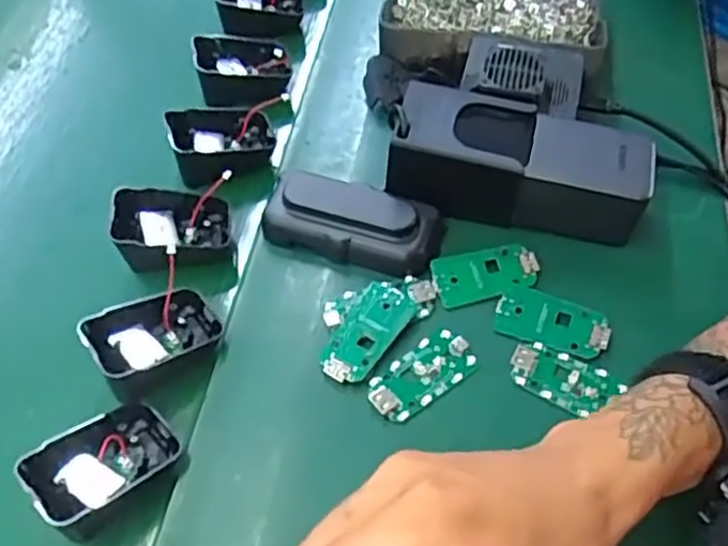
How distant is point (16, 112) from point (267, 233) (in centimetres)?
24.5

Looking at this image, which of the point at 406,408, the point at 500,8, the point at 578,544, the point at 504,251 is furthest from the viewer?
the point at 500,8

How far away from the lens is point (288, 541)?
0.349 m

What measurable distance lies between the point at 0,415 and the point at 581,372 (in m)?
0.323

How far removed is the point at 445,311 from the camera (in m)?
0.422

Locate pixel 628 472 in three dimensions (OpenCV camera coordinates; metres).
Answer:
(0.103, 0.078, 0.279)

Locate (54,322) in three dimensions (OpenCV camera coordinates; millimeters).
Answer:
(-186, 30, 446)

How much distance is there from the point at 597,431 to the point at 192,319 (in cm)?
23.8

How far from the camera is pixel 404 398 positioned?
391mm

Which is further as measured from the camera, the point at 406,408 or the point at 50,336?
the point at 50,336

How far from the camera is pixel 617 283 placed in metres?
0.432

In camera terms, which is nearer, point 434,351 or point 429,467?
point 429,467

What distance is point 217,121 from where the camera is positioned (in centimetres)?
50.4

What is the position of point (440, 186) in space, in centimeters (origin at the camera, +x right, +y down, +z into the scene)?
(4.7, -5.3, 44.8)

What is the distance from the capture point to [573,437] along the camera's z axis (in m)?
0.302

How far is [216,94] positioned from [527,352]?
286 mm

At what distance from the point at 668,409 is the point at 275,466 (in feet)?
0.627

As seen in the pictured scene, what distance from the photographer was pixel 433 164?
0.434 m

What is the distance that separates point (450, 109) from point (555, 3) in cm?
17.3

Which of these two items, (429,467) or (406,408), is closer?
(429,467)

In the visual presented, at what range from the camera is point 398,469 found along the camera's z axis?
265 mm

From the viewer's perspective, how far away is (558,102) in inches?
18.23

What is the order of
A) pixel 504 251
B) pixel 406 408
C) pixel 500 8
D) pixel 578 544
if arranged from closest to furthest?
pixel 578 544
pixel 406 408
pixel 504 251
pixel 500 8
